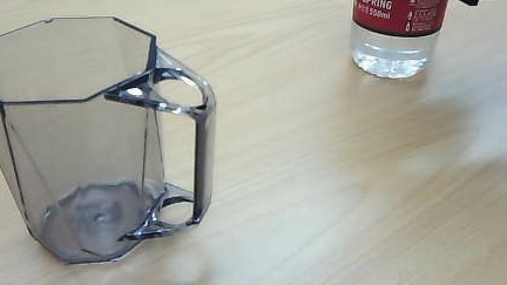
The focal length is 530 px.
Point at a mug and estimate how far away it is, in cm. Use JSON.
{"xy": [87, 142], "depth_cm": 22.3}
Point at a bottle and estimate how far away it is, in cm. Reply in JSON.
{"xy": [397, 1], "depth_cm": 37.3}
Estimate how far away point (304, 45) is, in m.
0.460
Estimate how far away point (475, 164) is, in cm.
33.0
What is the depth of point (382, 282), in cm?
25.8
